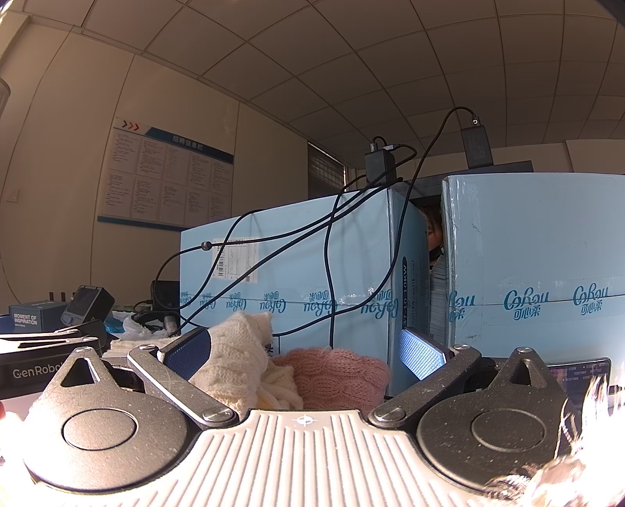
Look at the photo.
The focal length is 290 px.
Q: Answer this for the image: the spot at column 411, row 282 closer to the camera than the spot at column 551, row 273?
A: nope
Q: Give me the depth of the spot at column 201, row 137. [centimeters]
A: 225.6 centimetres
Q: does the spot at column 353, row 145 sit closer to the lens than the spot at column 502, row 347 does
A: nope
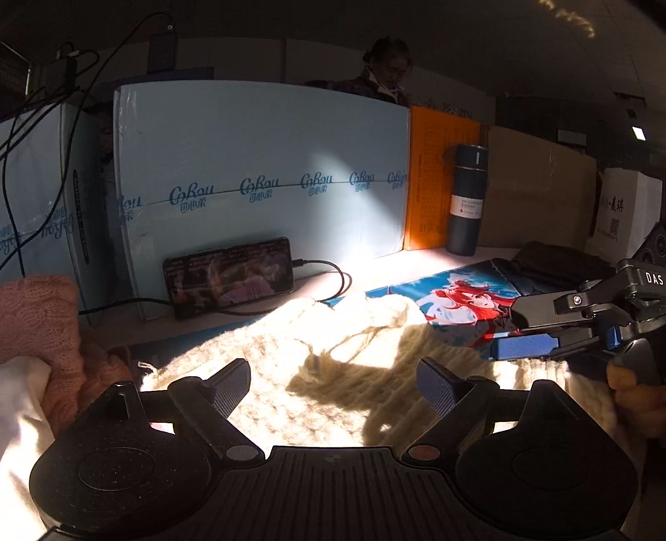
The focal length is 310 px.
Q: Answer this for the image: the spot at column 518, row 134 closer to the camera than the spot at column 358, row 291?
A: nope
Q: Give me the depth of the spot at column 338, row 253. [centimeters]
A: 47.6 centimetres
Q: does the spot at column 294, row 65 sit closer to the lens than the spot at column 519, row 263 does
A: nope
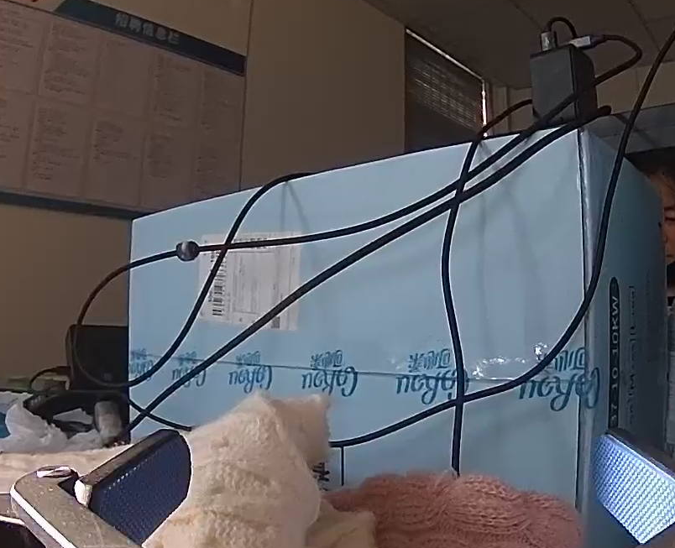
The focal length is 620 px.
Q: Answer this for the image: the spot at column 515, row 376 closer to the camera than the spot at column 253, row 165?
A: yep
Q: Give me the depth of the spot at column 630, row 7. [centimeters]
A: 310.2 centimetres
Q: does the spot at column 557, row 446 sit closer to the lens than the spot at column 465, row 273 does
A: yep
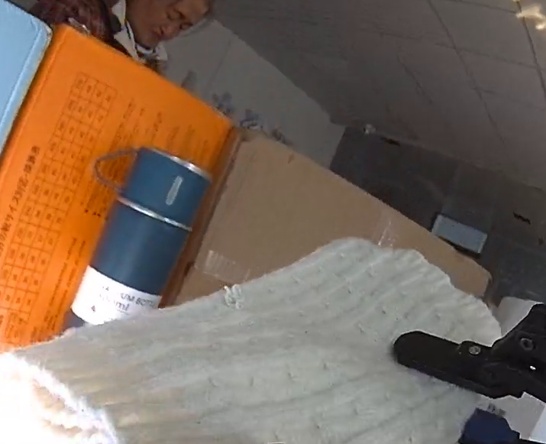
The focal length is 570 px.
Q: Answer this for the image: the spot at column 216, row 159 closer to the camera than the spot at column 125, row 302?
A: nope
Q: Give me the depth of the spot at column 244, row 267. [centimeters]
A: 55.1 centimetres
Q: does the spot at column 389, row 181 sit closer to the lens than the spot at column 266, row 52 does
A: nope
